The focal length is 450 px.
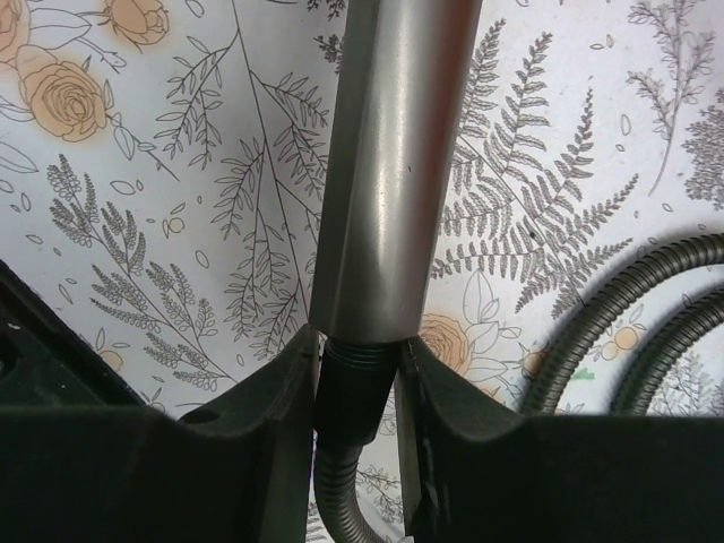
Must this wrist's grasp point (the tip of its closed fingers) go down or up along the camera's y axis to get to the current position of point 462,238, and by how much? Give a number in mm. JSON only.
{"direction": "up", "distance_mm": 36}

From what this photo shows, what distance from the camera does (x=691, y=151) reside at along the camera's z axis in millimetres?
191

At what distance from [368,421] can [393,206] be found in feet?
0.197

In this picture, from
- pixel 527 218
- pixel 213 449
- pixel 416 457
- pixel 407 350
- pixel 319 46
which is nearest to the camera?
pixel 213 449

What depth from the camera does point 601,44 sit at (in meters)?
0.174

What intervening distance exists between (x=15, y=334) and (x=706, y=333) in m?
0.307

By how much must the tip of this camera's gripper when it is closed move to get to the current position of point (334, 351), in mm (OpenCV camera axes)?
(-6, 1, -31)

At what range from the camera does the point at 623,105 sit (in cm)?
18.2

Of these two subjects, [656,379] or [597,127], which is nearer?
[597,127]

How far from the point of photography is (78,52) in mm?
155

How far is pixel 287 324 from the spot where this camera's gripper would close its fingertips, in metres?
0.053

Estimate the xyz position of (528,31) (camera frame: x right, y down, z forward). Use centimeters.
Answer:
(6.4, -9.5, 17.0)

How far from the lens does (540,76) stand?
6.90 inches

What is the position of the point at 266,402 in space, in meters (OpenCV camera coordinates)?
(-0.018, 0.023, 0.082)

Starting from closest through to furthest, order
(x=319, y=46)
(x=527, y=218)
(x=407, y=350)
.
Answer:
1. (x=407, y=350)
2. (x=319, y=46)
3. (x=527, y=218)

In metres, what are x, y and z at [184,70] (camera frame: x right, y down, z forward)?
(-0.065, -0.075, 0.161)

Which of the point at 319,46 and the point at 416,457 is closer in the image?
the point at 416,457

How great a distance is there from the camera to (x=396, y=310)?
115mm

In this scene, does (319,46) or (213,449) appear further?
(319,46)

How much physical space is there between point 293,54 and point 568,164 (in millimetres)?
120

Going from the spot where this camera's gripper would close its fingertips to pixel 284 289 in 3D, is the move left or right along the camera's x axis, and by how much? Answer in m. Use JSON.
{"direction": "left", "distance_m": 0.031}

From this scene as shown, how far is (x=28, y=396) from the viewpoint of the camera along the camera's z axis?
193mm

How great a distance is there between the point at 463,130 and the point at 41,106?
15.8 centimetres

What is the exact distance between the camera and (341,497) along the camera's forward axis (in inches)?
5.21

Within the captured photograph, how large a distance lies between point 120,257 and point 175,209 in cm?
3.0

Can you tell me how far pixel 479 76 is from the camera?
17.3 cm

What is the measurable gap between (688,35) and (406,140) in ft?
0.511
